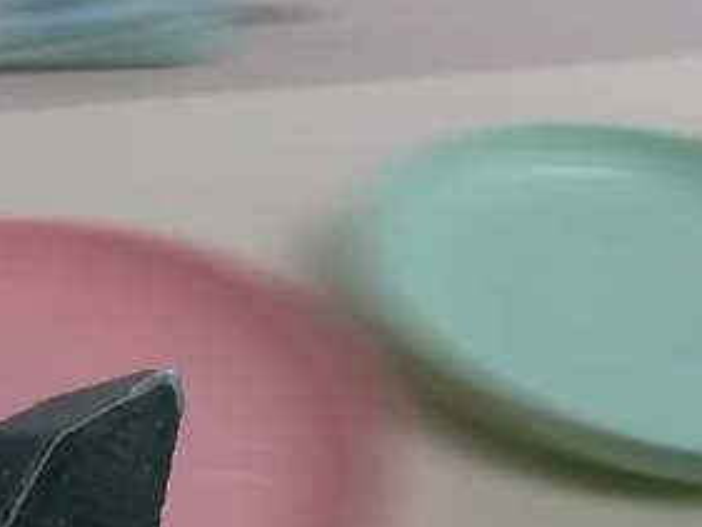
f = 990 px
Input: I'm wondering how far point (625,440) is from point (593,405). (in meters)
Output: Close to 0.033 meters.
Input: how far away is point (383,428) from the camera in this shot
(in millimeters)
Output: It's about 255 millimeters away.
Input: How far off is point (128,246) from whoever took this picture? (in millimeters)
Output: It's 301 millimeters away.
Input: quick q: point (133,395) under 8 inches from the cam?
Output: Yes
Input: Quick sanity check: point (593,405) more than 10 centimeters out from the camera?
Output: Yes
